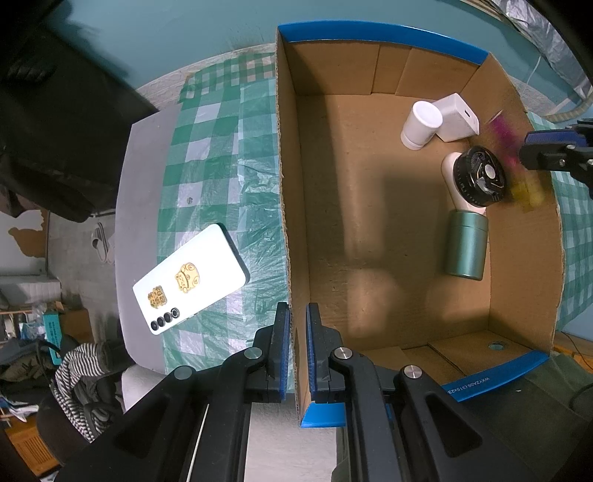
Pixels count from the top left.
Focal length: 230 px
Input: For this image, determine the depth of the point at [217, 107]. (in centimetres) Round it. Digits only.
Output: 25
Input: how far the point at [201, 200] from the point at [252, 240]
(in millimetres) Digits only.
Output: 78
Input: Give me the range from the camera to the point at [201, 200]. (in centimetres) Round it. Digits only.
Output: 24
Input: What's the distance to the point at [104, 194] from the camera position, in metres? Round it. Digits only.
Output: 0.65
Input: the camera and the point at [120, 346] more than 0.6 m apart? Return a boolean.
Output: true
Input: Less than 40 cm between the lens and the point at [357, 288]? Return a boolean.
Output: true
